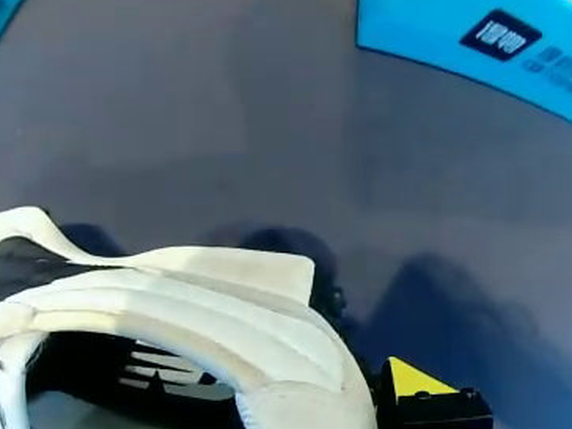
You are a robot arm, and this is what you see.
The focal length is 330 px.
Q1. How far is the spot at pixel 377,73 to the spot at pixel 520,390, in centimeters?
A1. 32.9 centimeters

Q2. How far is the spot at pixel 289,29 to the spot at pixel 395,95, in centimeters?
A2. 10.9 centimeters

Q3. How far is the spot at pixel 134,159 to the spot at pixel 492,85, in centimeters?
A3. 33.3 centimeters

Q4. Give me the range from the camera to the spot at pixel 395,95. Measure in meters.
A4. 0.258 meters

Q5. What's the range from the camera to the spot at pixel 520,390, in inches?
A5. 8.8 inches

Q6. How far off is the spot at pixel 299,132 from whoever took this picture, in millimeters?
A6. 241 millimeters

